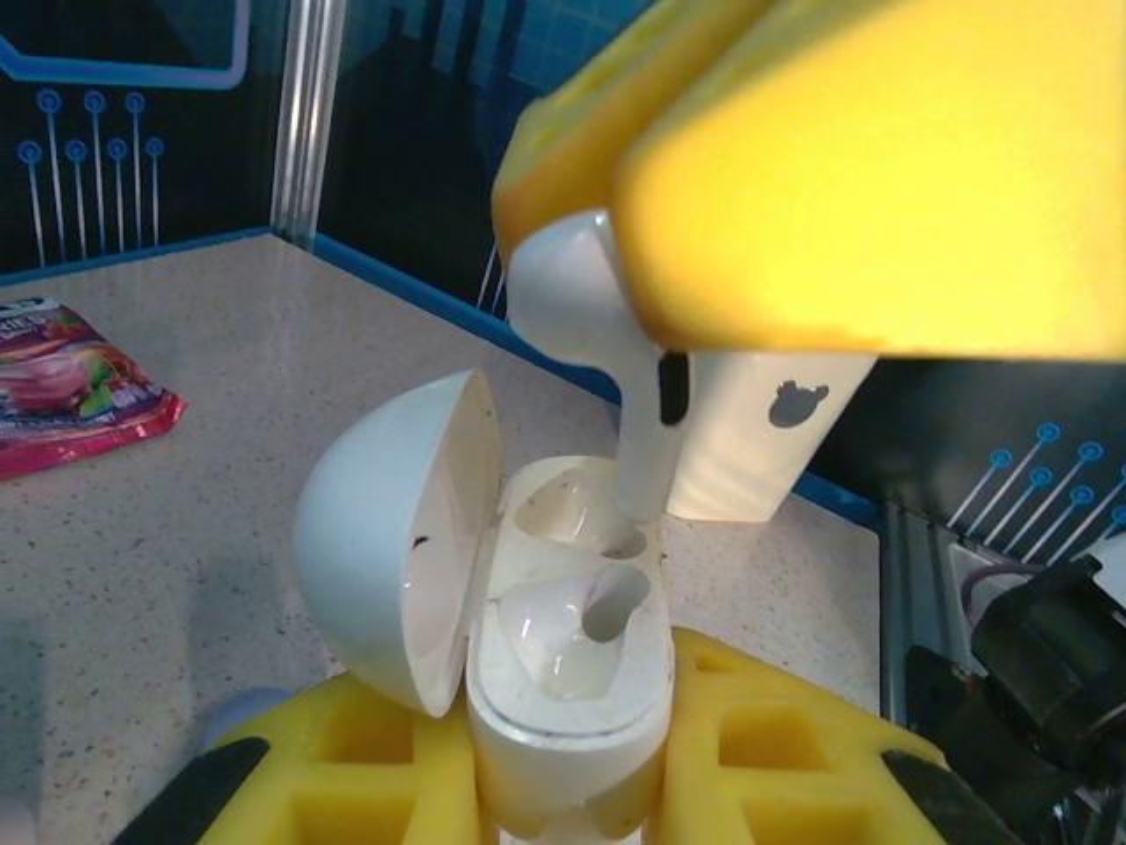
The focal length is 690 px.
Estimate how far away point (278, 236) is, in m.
0.809
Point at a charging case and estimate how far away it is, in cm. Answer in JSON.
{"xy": [572, 705], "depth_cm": 5.9}
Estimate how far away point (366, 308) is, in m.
0.681
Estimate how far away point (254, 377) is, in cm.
52.7
